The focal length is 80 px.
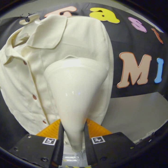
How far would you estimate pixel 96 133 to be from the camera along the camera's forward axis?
0.259 ft

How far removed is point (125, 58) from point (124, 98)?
10.91 inches

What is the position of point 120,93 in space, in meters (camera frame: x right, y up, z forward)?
(0.281, -0.081, 0.518)

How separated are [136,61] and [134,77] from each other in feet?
0.432

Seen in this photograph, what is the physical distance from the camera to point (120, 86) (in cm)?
48.7

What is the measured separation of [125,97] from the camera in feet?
1.180

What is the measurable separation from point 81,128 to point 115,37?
0.576 metres

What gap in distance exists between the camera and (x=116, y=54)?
409 millimetres

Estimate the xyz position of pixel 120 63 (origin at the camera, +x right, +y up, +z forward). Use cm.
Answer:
(23.8, 14.8, 42.9)

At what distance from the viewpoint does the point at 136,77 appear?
44.4cm

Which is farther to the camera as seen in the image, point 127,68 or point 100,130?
point 127,68

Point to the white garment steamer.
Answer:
(74, 93)

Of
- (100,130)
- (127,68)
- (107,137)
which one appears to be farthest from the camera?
(127,68)

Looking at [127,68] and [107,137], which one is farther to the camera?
[127,68]

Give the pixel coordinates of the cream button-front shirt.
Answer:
(21, 77)

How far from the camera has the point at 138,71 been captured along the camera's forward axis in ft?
1.385

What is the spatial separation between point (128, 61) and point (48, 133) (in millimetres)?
533

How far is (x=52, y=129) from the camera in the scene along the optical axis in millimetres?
85

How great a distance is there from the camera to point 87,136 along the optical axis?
73 mm
